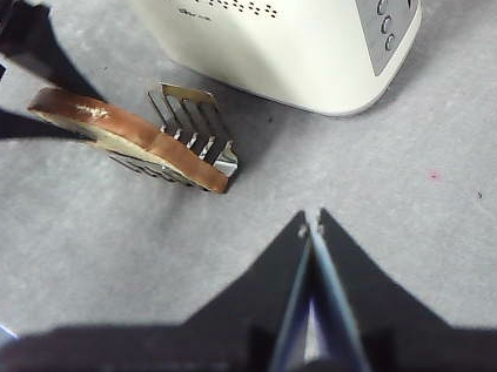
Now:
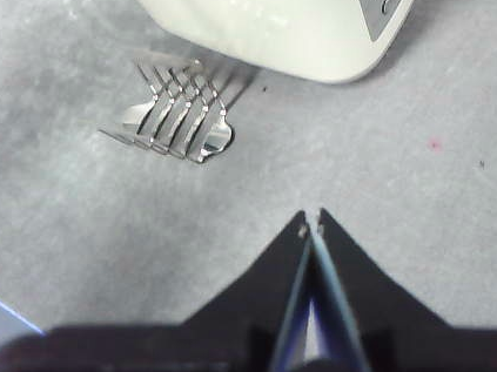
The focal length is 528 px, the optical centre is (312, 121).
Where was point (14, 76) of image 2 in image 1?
[26, 104]
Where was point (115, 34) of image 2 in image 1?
[126, 66]
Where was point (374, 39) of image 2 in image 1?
[377, 74]
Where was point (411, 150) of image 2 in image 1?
[412, 181]
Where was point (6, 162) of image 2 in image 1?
[15, 187]
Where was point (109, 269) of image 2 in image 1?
[114, 294]
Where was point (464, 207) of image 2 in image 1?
[463, 236]
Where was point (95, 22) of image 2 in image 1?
[107, 54]
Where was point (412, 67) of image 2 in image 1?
[413, 101]
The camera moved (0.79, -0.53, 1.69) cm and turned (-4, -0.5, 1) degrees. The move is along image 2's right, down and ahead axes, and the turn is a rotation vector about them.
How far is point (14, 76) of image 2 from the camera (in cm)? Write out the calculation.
Same point in image 1: (26, 104)
Lens distortion: small
Without the rotation = (26, 104) rotated by (4, 0.5, -1) degrees = (30, 72)
Shift in x = 30 - 14 = 16 px
Pixels from centre = 30 - 312 = -282 px
Depth = (focal length × move right - pixels from centre × move ahead) / shift = (528 × 0.79 - (-282) × 1.69) / 16 = (417.12 - (-476.58)) / 16 = 893.7 / 16 = 55.9 cm
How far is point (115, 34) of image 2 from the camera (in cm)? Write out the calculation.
Same point in image 1: (126, 66)
Lens distortion: small
Without the rotation = (126, 66) rotated by (4, 0.5, -1) degrees = (128, 32)
Shift in x = 128 - 115 = 13 px
Pixels from centre = 128 - 312 = -184 px
Depth = (focal length × move right - pixels from centre × move ahead) / shift = (528 × 0.79 - (-184) × 1.69) / 13 = (417.12 - (-310.96)) / 13 = 728.08 / 13 = 56.0 cm
